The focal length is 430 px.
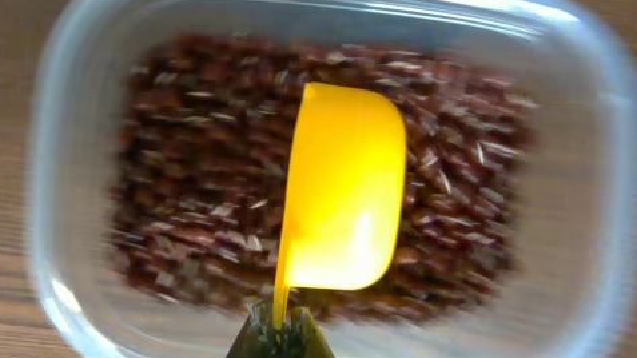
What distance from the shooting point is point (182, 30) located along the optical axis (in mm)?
177

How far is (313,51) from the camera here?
18.3 cm

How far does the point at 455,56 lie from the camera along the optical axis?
192 millimetres

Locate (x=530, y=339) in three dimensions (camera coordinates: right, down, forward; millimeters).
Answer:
(94, 71, 201)

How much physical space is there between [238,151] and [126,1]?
3.09 inches

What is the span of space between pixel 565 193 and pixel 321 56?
0.410 feet

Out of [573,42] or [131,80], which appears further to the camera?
[573,42]

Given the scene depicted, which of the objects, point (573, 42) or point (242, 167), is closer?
point (242, 167)

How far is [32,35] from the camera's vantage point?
16.9cm

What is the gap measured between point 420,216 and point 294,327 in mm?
119

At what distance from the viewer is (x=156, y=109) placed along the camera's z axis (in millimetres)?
175

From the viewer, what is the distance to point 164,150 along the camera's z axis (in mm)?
175

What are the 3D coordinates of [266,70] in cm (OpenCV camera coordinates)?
(-2.2, -4.6, 18.0)

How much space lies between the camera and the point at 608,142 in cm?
20.4

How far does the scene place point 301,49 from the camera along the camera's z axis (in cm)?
18.3

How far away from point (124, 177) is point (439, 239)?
136mm

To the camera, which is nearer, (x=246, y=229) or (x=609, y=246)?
(x=246, y=229)

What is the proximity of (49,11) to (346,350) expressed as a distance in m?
0.191

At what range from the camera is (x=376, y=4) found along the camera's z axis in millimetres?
187

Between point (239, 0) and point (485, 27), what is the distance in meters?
0.108

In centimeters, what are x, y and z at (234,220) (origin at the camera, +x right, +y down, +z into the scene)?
(-3.5, 1.7, 17.9)
